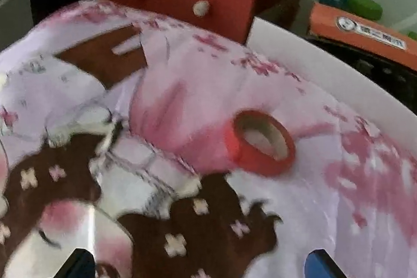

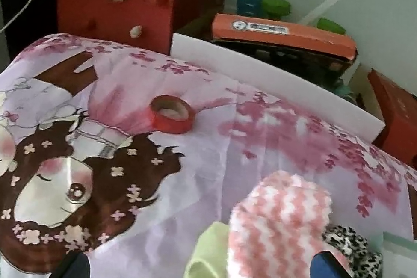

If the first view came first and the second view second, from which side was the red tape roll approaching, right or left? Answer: Right
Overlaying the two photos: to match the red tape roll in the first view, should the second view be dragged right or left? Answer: Right
